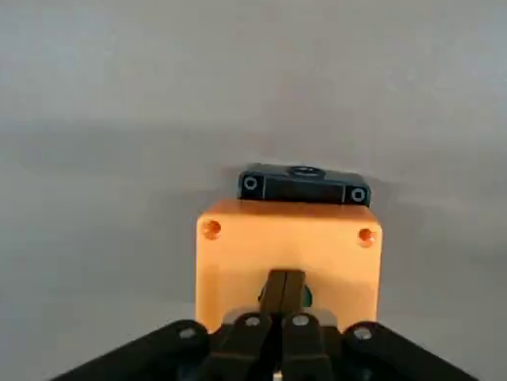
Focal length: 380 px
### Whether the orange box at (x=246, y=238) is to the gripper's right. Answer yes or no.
no

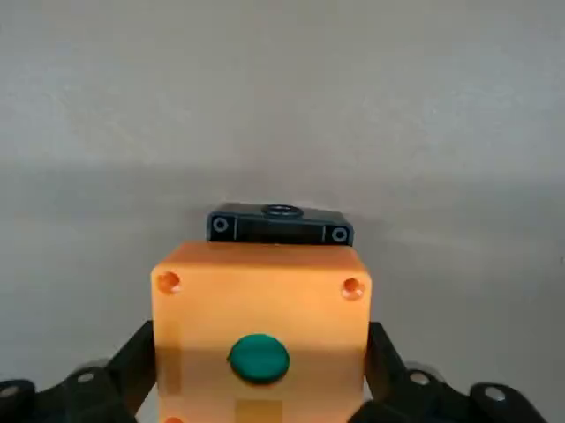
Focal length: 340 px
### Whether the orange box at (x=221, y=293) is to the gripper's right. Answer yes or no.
no

